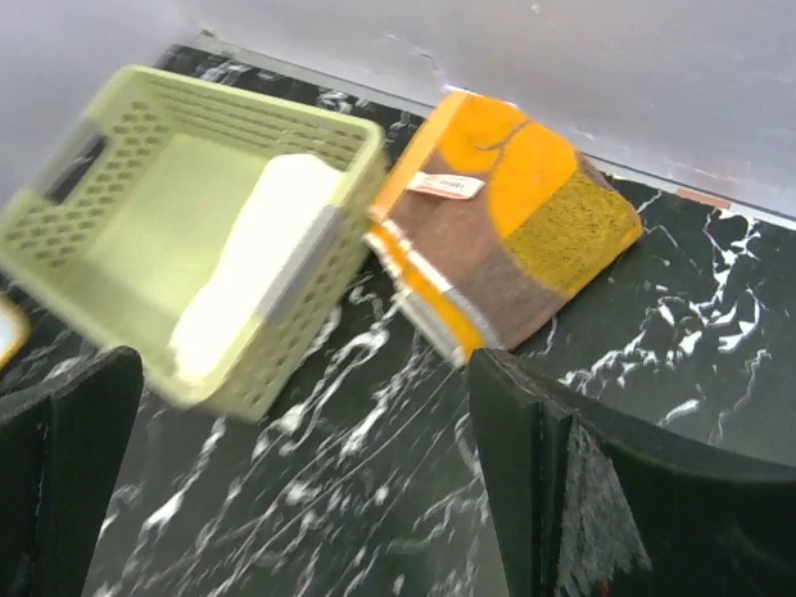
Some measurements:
**Question:** Tell me how wide the towel @ [503, 224] is.
[a] 0.08 m [b] 0.05 m [c] 0.14 m
**Answer:** c

**Question:** Say how far the basket @ [107, 238] is from the towel @ [503, 224].
[a] 0.37 m [b] 0.11 m [c] 0.20 m [d] 0.68 m
**Answer:** a

**Question:** Check which of the basket @ [107, 238] and the towel @ [503, 224] is farther from the camera.
[a] the basket [b] the towel
**Answer:** a

